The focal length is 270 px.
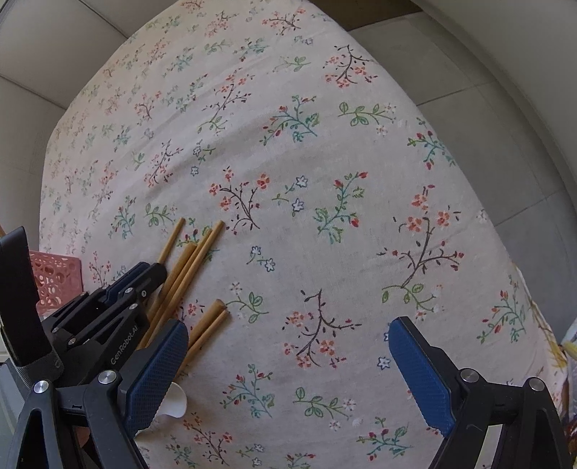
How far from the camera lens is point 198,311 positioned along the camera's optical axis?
0.203 m

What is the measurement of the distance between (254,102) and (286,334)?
0.188 metres

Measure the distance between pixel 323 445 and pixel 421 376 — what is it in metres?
0.146

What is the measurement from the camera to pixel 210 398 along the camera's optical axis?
19.1 cm

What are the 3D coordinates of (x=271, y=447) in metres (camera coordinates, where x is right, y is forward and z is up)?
(-0.015, 0.170, -0.163)

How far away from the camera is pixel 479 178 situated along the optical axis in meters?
0.421

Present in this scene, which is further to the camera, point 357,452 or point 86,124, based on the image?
point 86,124

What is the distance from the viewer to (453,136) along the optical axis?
0.443 metres

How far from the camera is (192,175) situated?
0.221 metres

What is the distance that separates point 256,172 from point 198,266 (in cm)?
8.7

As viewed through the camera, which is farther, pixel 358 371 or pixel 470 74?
pixel 470 74

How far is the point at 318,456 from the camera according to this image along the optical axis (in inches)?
6.20

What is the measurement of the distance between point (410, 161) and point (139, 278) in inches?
8.62

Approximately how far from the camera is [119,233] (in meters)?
0.246

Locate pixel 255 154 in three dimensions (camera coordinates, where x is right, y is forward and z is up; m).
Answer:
(-0.027, 0.203, 0.070)

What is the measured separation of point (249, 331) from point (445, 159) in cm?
18.5

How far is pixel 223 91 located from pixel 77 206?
0.876 ft

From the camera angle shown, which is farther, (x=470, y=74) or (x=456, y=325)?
(x=470, y=74)

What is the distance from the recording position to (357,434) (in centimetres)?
15.3

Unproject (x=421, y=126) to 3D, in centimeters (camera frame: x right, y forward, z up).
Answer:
(9.4, 16.3, 8.3)

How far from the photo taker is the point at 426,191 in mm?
158

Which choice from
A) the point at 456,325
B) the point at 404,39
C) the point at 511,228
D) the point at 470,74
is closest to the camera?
the point at 456,325

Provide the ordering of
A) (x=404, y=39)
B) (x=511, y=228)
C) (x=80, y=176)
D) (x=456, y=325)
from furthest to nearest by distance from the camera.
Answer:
(x=404, y=39) > (x=511, y=228) > (x=80, y=176) > (x=456, y=325)
